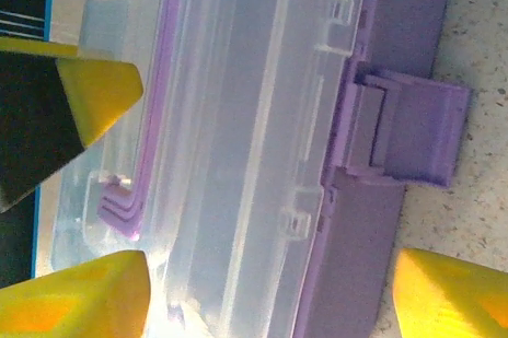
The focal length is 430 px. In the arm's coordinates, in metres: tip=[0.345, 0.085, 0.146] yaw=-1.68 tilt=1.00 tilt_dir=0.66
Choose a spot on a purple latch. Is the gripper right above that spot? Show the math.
Purple latch: pixel (406, 133)
Spot straight below the gripper: (506, 230)
Offset right in the image ≈ -0.022 m
Offset up in the image ≈ 0.041 m
Image right, in the arm's axes = (cos(yaw), sin(yaw)) = (cos(-1.68), sin(-1.68)) = (-0.109, -0.994)
Image up, in the arm's axes = (-sin(yaw), cos(yaw)) = (0.994, -0.109)
Move = offset right × image right + offset up × image up = -0.022 × (-0.109, -0.994) + 0.041 × (0.994, -0.109) = (0.043, 0.017) m
New position = tip + move = (0.345, 0.085) + (0.043, 0.017) = (0.388, 0.102) m
Distance to move = √(0.043² + 0.017²) = 0.046 m
Lined up (within 0.02 m)? 0.046 ≥ 0.02, so no
